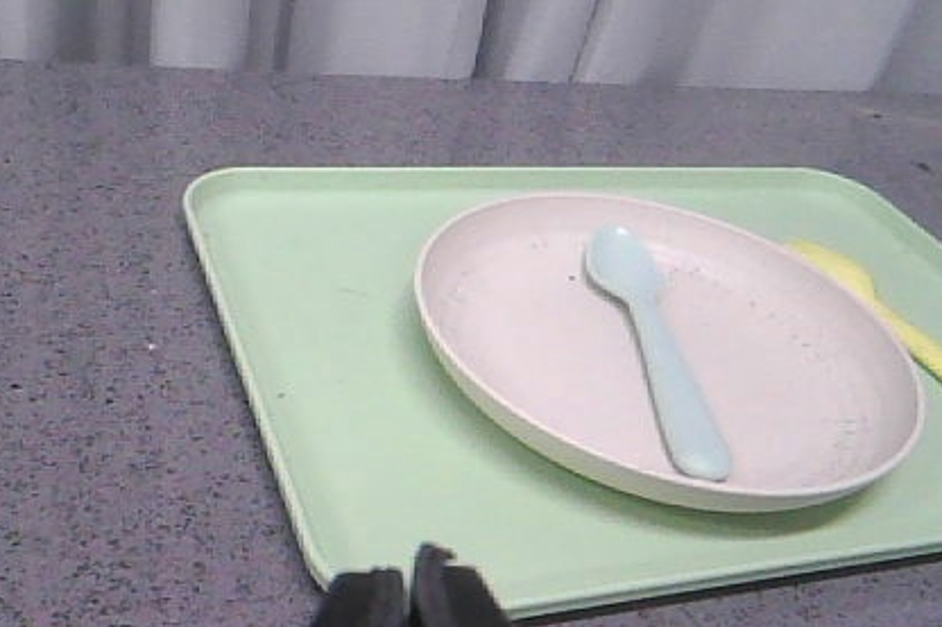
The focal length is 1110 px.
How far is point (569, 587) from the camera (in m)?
0.350
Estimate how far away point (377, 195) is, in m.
0.532
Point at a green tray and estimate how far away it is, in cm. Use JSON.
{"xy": [390, 467], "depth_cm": 38.1}
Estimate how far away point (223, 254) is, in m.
0.468
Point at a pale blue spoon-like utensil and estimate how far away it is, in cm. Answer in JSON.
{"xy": [621, 265], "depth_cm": 49.8}
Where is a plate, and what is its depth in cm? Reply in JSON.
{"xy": [807, 383], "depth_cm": 45.8}
